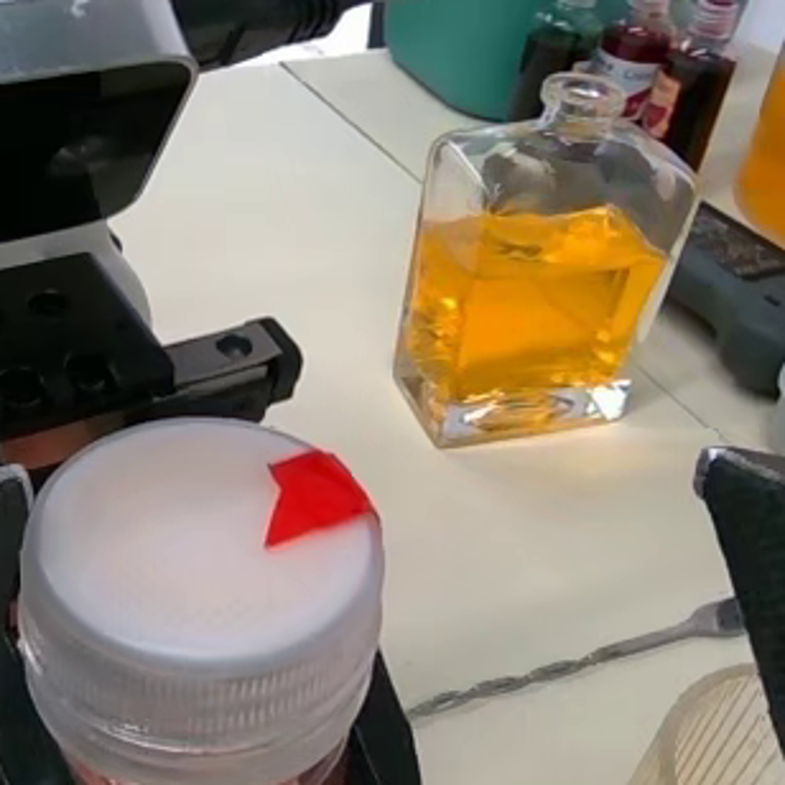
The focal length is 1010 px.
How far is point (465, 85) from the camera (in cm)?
63.7
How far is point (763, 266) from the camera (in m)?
0.473
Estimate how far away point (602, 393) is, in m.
0.420
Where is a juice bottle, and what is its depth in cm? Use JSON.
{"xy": [200, 656], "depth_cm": 9.1}
